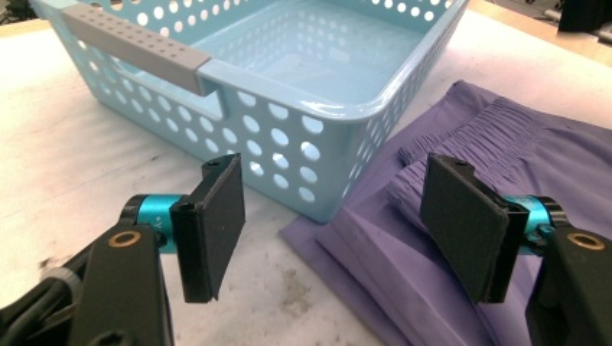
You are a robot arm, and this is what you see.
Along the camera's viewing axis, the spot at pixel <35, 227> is 6 inches out.
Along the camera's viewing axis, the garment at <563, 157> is 7 inches out.
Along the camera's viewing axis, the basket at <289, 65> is 11 inches out.
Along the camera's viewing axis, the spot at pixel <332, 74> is 11 inches out.
